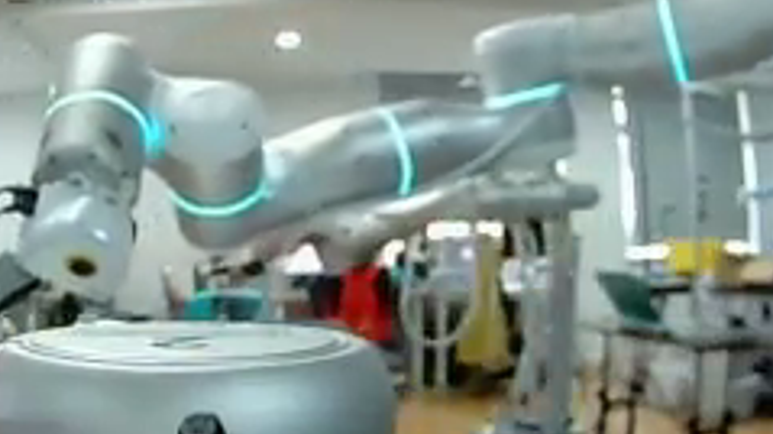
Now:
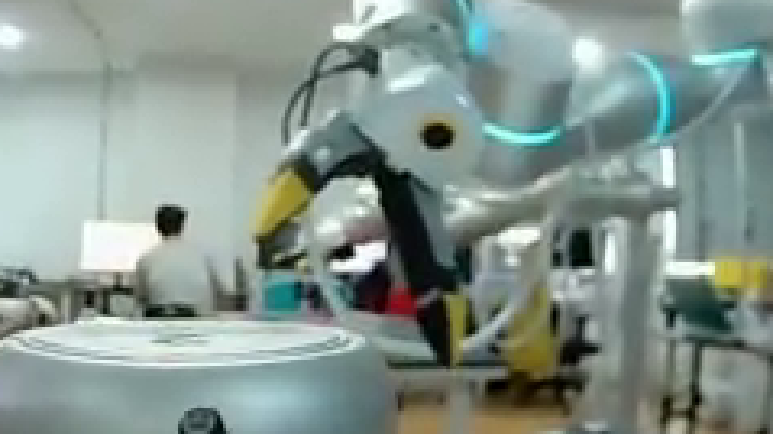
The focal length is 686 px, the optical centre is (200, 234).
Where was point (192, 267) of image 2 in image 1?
[147, 277]
